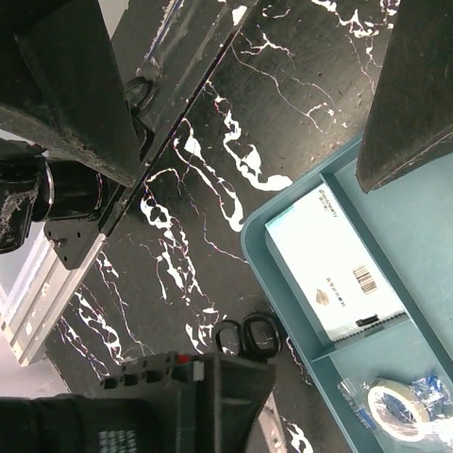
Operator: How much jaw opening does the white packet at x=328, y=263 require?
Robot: Best guess: 5.4 cm.
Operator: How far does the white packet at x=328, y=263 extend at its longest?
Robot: Best guess, 9.6 cm.
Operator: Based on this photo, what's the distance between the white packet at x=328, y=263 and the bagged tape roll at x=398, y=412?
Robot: The distance is about 10.2 cm.
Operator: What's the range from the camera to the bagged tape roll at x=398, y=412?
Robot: Close to 23.0 cm.
